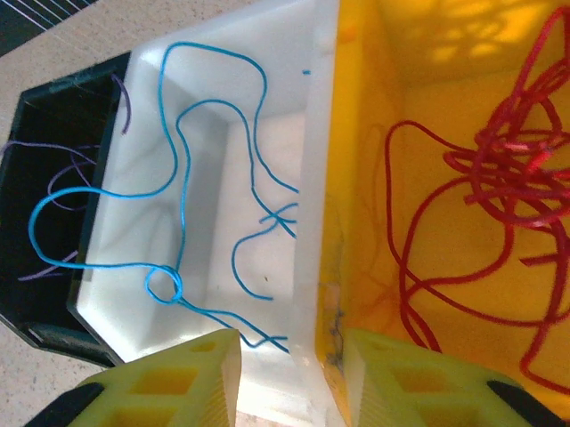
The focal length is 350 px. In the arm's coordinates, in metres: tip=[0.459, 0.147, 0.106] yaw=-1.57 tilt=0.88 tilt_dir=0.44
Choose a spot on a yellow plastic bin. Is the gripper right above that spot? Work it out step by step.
Yellow plastic bin: at (434, 62)
Going straight down, the gripper lands at: (306, 345)
Error right in the picture ~ 0.045 m
Error up in the picture ~ 0.120 m
Picture right, in the arm's axes = (cos(yaw), sin(yaw)) = (cos(-1.57), sin(-1.57)) = (0.001, -1.000)
Picture up, in the arm's axes = (-sin(yaw), cos(yaw)) = (1.000, 0.001)
Move = error right * picture right + error up * picture up = 0.045 * (0.001, -1.000) + 0.120 * (1.000, 0.001) = (0.120, -0.045) m
Target = tip + move = (0.459, 0.147) + (0.120, -0.045) = (0.579, 0.102) m
Distance to move = sqrt(0.120**2 + (-0.045)**2) = 0.128 m
Lined up (within 0.02 m)? 0.128 >= 0.02, so no
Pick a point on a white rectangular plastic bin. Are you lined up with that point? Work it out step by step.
White rectangular plastic bin: at (288, 35)
Going straight down, the gripper lands at: (306, 345)
Error right in the picture ~ -0.009 m
Error up in the picture ~ 0.125 m
Picture right, in the arm's axes = (cos(yaw), sin(yaw)) = (cos(-1.57), sin(-1.57)) = (0.001, -1.000)
Picture up, in the arm's axes = (-sin(yaw), cos(yaw)) = (1.000, 0.001)
Move = error right * picture right + error up * picture up = -0.009 * (0.001, -1.000) + 0.125 * (1.000, 0.001) = (0.125, 0.009) m
Target = tip + move = (0.459, 0.147) + (0.125, 0.009) = (0.584, 0.156) m
Distance to move = sqrt(0.125**2 + 0.009**2) = 0.125 m
Lined up (within 0.02 m)? 0.125 >= 0.02, so no
